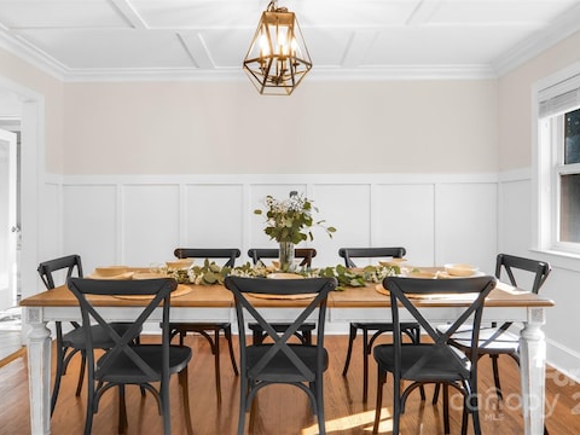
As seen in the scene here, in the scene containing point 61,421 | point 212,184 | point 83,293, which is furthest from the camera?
point 212,184

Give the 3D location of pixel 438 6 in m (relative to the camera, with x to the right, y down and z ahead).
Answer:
(0.97, -1.38, 2.90)

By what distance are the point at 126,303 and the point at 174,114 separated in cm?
262

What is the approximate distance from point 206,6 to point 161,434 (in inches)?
102

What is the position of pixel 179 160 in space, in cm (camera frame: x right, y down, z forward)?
(-106, -55, 416)

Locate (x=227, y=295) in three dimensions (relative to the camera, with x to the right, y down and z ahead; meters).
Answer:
(-0.30, 0.38, 2.10)

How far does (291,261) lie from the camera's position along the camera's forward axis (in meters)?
2.45

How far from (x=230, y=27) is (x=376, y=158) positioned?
71.8 inches

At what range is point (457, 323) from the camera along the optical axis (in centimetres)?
191

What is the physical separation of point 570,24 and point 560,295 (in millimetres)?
1907

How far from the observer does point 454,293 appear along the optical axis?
1.85 m

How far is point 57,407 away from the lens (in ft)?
8.44

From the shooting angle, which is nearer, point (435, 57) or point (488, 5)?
point (488, 5)

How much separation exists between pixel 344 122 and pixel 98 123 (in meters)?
2.37

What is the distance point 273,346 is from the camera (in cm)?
196

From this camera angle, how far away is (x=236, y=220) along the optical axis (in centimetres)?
417

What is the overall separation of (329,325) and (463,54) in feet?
8.84

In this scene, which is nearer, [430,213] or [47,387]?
[47,387]

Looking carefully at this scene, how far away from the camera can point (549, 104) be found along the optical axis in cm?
335

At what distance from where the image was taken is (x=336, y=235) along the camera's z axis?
165 inches

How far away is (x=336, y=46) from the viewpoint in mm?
3564

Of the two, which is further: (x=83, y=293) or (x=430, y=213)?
(x=430, y=213)

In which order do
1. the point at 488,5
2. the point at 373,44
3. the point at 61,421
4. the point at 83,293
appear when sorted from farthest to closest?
the point at 373,44
the point at 488,5
the point at 61,421
the point at 83,293
